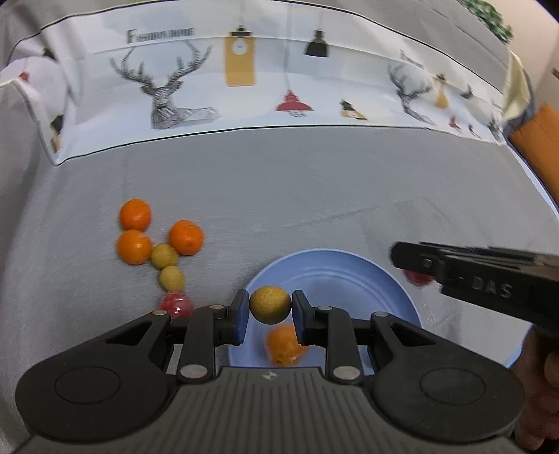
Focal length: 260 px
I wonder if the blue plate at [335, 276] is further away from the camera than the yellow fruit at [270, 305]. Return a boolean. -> True
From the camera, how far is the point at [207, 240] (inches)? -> 11.3in
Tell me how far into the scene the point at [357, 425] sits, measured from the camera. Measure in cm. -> 4.1cm
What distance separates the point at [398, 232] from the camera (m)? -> 0.340m
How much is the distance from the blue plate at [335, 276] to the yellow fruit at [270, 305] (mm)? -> 164mm
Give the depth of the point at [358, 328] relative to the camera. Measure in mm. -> 91mm
